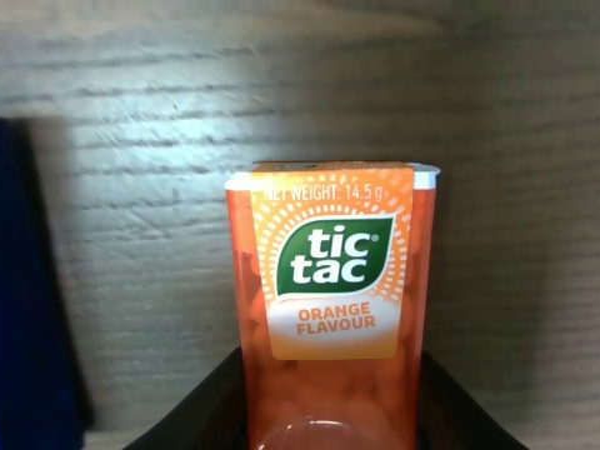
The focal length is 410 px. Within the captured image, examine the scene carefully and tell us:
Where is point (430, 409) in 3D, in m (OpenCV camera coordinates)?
(0.023, 0.032, 0.069)

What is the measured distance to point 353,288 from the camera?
72mm

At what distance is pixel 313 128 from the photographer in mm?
88

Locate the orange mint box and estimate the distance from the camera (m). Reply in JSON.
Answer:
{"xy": [333, 314], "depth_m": 0.073}

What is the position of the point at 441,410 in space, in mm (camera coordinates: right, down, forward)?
(25, 32, 68)

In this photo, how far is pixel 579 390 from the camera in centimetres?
10.5

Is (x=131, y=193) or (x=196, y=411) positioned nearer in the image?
(x=196, y=411)

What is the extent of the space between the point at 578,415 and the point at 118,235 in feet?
0.422

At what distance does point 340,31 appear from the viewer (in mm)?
84

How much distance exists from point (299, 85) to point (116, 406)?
0.090 meters

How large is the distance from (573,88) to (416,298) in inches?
2.40

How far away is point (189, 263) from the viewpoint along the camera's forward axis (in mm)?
95

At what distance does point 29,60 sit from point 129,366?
71 millimetres

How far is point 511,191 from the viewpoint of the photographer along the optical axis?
92 mm

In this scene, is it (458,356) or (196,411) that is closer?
(196,411)

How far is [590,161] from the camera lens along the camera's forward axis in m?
0.090

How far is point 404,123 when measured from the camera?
88 mm
